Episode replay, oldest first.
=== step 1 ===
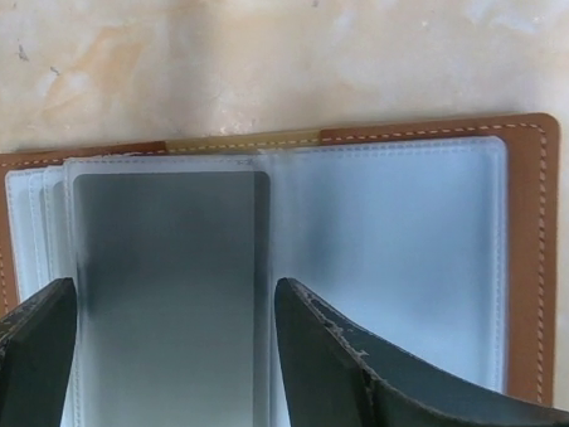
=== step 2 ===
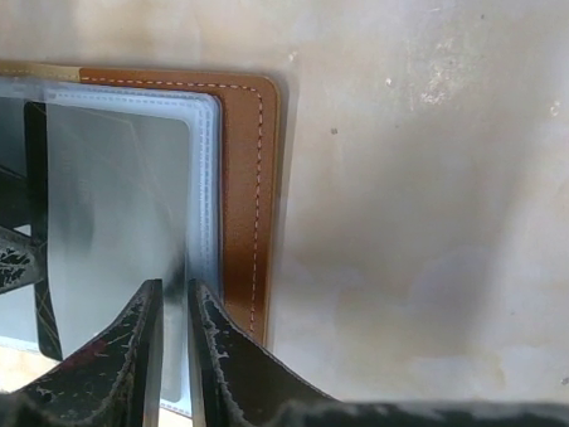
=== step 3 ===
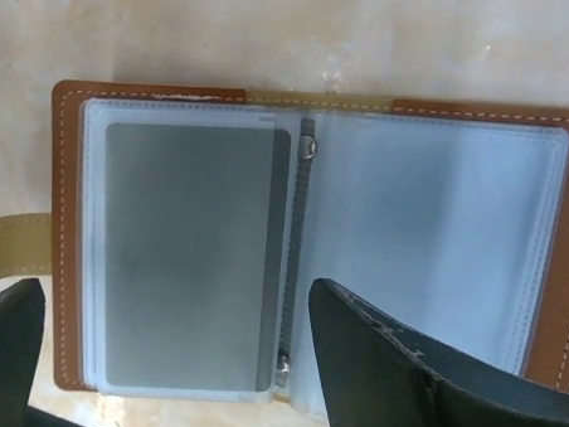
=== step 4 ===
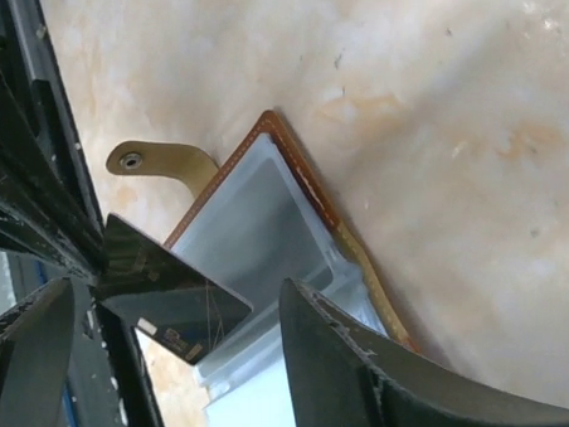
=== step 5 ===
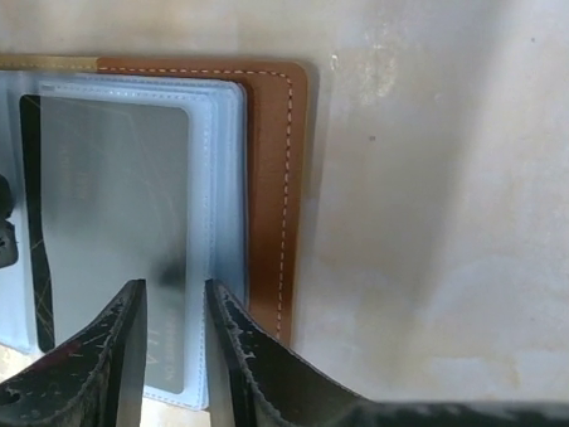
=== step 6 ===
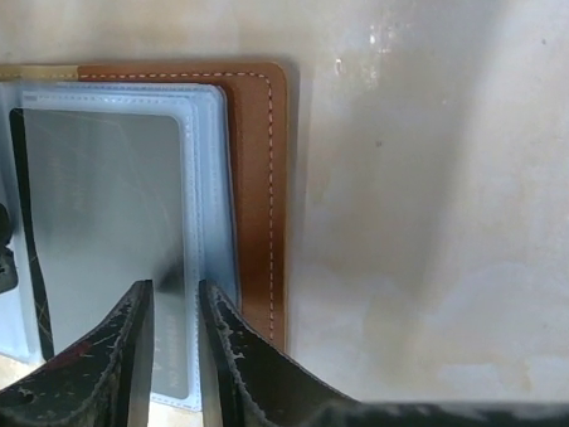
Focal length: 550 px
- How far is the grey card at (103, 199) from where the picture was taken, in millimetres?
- Somewhere near 148 millimeters.
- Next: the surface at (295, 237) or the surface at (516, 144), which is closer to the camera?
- The surface at (516, 144).
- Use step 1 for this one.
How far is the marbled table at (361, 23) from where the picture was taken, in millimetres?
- Around 152 millimeters.
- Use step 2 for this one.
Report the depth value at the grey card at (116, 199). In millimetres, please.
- Estimated at 146 millimeters.
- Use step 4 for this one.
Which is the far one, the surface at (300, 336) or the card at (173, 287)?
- The card at (173, 287) is the more distant one.
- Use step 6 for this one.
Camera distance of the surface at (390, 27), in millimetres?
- Close to 122 millimeters.
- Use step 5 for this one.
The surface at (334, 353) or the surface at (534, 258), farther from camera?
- It would be the surface at (334, 353).
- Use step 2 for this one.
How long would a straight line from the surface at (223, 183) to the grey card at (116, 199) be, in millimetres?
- It comes to 32 millimeters.
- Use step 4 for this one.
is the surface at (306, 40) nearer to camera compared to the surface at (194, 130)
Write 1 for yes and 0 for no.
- 1
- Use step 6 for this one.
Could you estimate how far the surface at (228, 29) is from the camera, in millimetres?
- It's about 133 millimeters away.
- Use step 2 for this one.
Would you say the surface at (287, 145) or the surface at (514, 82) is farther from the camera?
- The surface at (287, 145), it's more distant.
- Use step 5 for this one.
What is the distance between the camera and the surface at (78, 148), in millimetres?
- It's 146 millimeters away.
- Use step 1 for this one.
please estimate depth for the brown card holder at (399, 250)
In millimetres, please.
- I'd say 158 millimeters.
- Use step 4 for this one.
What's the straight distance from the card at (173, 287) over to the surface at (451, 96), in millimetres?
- Around 115 millimeters, point to point.
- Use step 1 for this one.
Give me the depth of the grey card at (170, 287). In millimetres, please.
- I'd say 151 millimeters.
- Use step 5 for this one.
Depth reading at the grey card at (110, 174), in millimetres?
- 145 millimeters, roughly.
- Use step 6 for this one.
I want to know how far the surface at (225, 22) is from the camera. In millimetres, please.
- About 132 millimeters from the camera.
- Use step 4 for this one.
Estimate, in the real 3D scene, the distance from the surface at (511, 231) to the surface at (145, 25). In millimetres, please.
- About 221 millimeters apart.
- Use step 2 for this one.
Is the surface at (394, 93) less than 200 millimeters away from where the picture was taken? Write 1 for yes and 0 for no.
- 1
